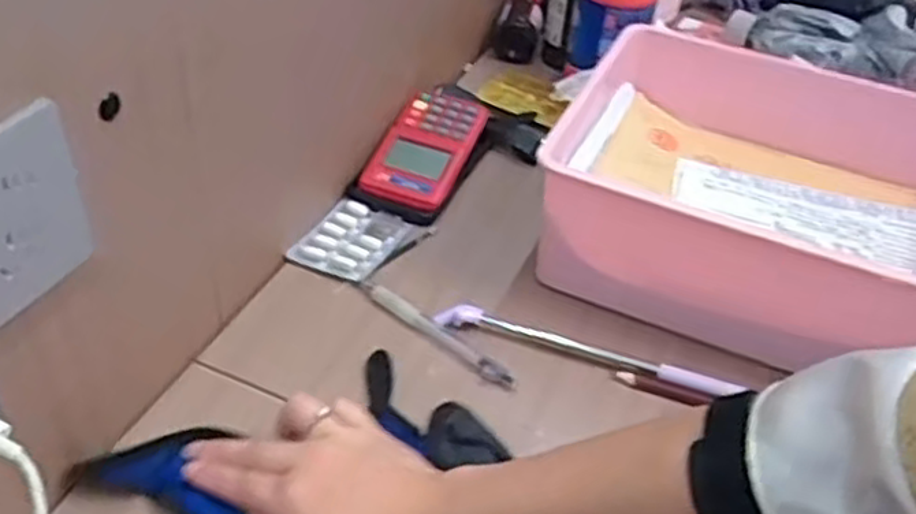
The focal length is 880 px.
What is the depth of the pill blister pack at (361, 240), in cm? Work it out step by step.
Edge pixels: (285, 255), (420, 230)
Actual size across the line of sight ≈ 10.5 cm
Size in pixels = √((420 - 285)² + (255 - 230)²) = 137 px
Distance = focal length × actual size / size in pixels = 880 × 10.5 / 137 = 67.4 cm
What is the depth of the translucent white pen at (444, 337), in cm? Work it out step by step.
Edge pixels: (360, 283), (513, 387)
Actual size across the line of sight ≈ 12.6 cm
Size in pixels = √((513 - 360)² + (387 - 283)²) = 185 px
Distance = focal length × actual size / size in pixels = 880 × 12.6 / 185 = 59.9 cm
